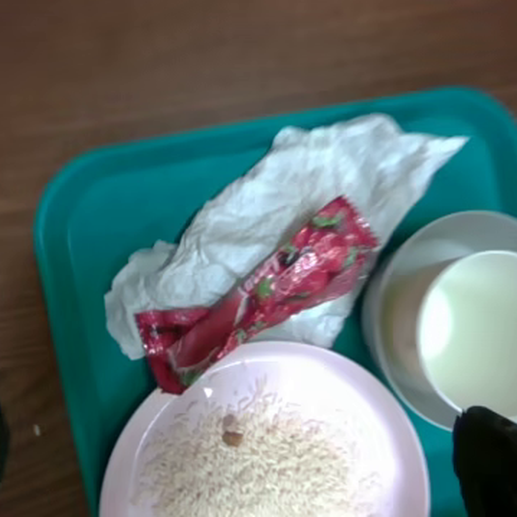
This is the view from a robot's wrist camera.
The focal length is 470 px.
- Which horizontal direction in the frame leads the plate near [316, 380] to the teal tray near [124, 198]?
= left
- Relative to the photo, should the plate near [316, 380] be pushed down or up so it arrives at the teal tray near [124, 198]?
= up
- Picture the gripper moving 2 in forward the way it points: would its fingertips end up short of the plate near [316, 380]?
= yes
